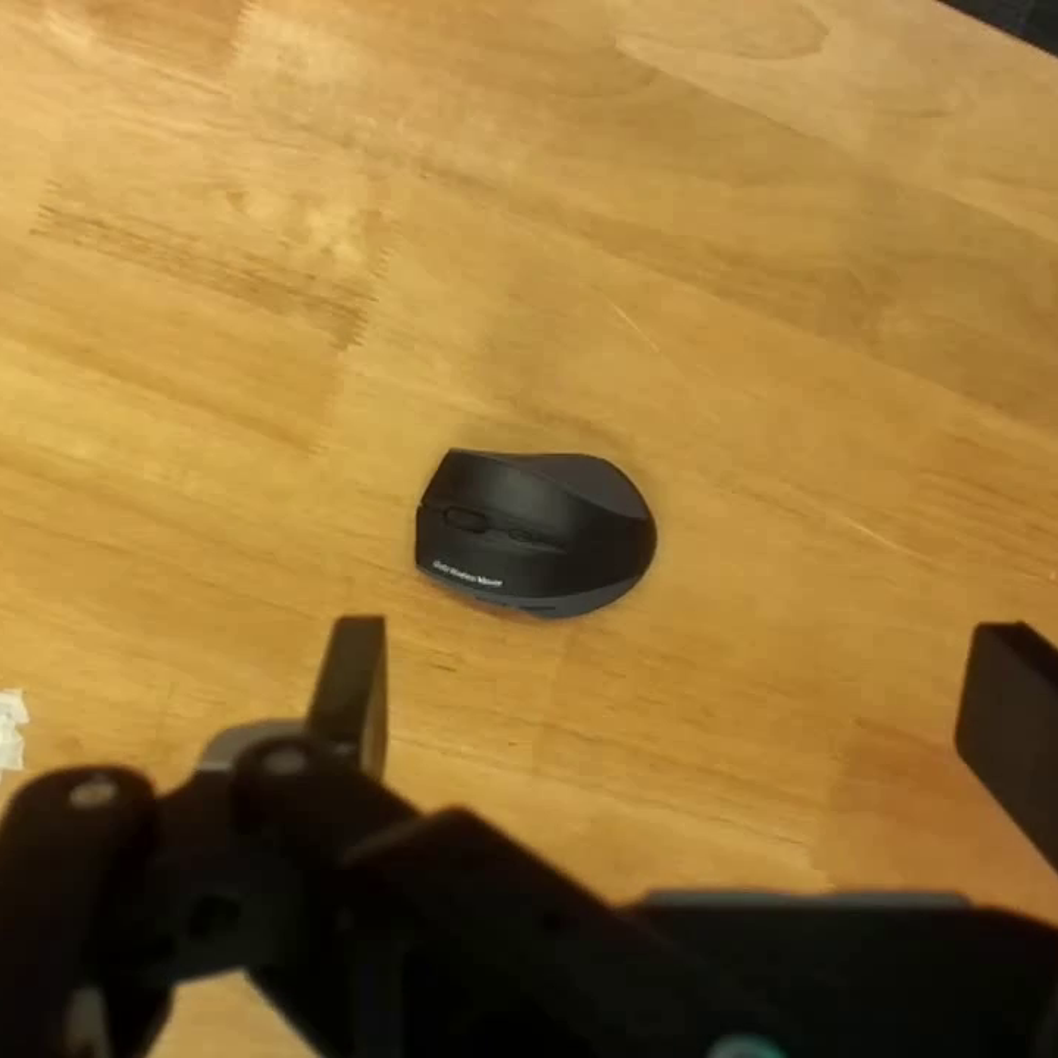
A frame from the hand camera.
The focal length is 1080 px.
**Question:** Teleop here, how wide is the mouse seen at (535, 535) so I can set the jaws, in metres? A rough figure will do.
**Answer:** It measures about 0.07 metres.

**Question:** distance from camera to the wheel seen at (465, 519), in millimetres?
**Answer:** Roughly 436 millimetres.

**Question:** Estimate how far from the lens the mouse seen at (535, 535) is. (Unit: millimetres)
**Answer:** 434 millimetres.

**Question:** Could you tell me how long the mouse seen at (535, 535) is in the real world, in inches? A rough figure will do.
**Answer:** Roughly 4 inches.

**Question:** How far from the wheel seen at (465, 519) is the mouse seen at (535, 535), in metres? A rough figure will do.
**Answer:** About 0.03 metres.

